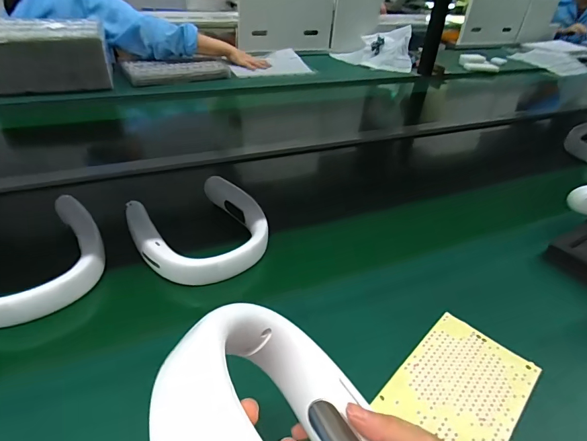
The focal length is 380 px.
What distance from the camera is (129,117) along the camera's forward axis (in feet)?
4.04

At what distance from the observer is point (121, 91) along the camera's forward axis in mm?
1155

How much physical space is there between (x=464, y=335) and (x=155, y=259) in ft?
1.34

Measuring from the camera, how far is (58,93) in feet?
3.60

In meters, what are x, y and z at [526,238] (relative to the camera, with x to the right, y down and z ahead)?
(0.418, 0.032, 0.674)

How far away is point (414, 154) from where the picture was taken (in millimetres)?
1782

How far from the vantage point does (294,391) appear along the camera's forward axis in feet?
0.91

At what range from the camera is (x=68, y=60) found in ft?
3.48

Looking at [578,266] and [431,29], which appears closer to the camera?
[578,266]

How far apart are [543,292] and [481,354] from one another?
11.33 inches

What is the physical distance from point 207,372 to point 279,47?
5.241 feet

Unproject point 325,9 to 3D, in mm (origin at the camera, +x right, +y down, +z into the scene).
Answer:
(132, -874, 1557)

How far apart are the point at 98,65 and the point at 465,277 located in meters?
1.13

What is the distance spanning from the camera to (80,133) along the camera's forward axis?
3.948 ft

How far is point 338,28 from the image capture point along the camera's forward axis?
160.7cm

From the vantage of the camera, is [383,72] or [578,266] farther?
[383,72]

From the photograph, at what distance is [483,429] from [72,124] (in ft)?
4.24

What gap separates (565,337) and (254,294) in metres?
0.51

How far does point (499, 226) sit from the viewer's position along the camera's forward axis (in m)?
0.72

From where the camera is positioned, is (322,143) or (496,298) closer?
(496,298)

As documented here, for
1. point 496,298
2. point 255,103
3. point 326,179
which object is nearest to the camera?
point 496,298

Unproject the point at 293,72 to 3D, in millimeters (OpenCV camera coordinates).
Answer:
(-1, -542, 1375)

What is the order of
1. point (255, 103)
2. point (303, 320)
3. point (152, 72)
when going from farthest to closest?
1. point (255, 103)
2. point (152, 72)
3. point (303, 320)
